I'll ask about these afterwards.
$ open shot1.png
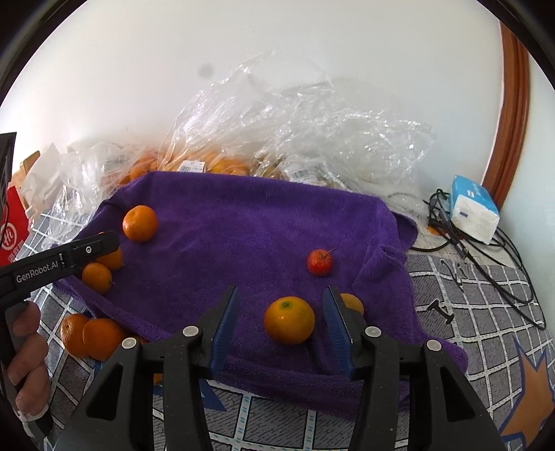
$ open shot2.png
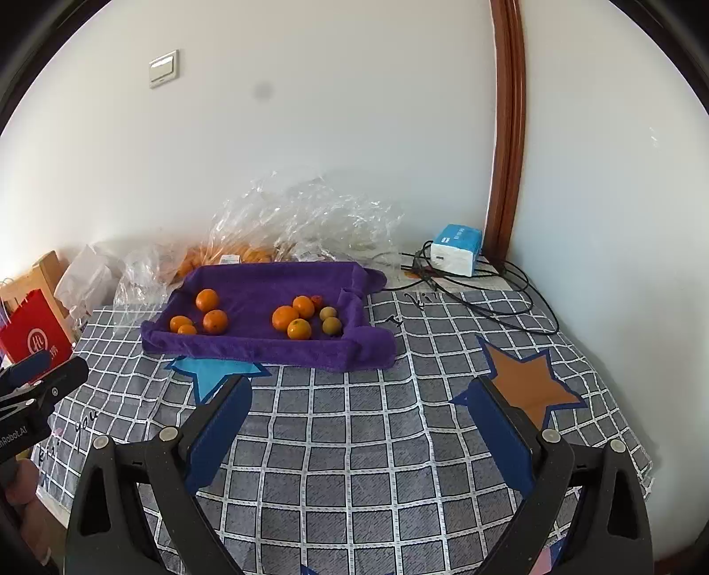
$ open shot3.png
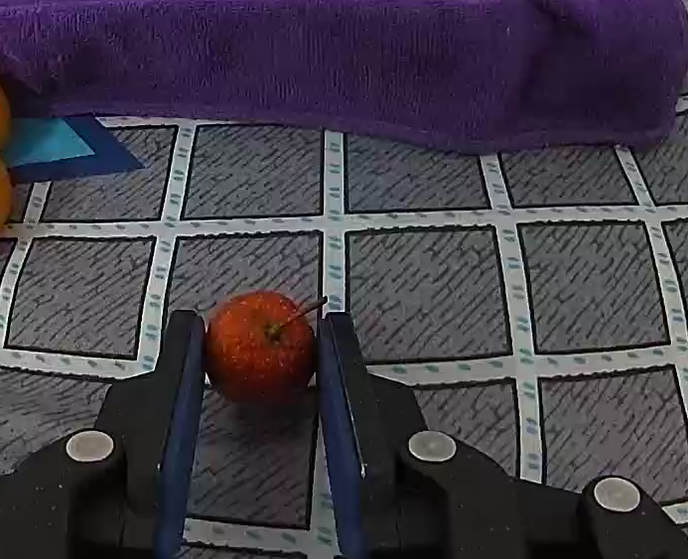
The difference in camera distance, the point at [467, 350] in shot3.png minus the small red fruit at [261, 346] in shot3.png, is 2.5cm.
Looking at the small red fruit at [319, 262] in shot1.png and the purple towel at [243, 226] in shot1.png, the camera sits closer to the small red fruit.
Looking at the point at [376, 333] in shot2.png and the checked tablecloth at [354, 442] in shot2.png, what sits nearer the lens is the checked tablecloth at [354, 442] in shot2.png.
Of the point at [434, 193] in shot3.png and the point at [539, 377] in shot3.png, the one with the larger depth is the point at [434, 193] in shot3.png.
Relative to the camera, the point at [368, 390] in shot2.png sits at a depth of 31.1cm.
